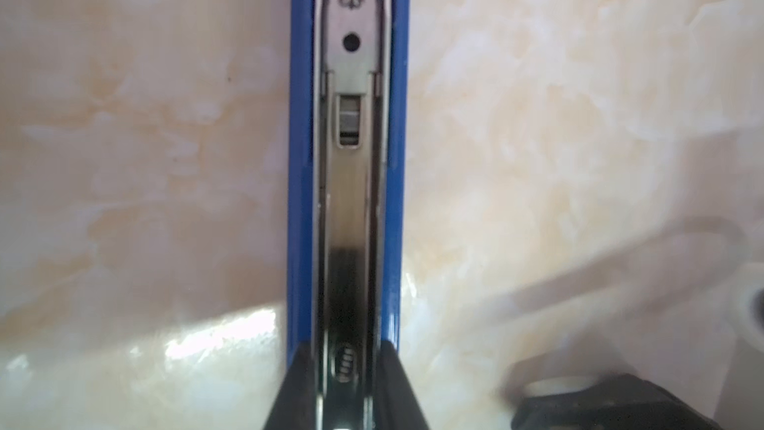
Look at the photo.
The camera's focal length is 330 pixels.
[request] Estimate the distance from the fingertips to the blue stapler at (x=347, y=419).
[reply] 1.3 cm.
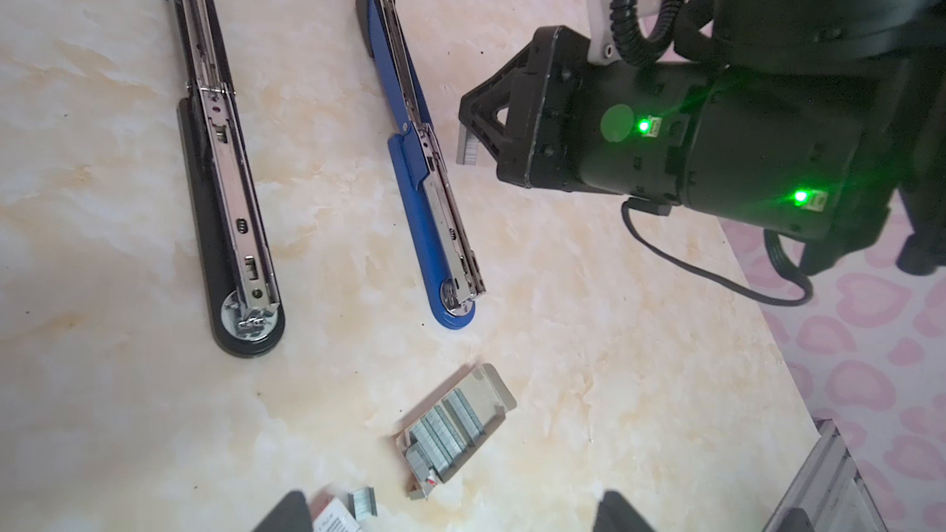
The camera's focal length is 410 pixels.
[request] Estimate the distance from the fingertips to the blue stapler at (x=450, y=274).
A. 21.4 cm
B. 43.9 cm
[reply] A
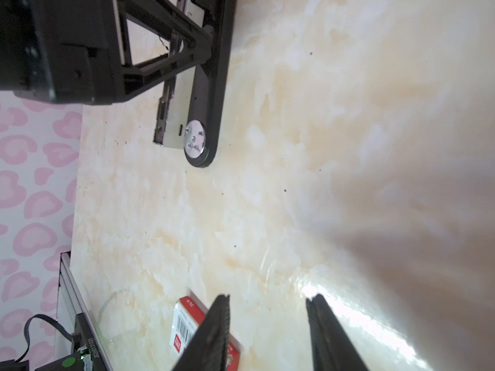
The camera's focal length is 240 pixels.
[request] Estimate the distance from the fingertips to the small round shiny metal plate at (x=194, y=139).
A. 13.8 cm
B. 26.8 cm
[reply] A
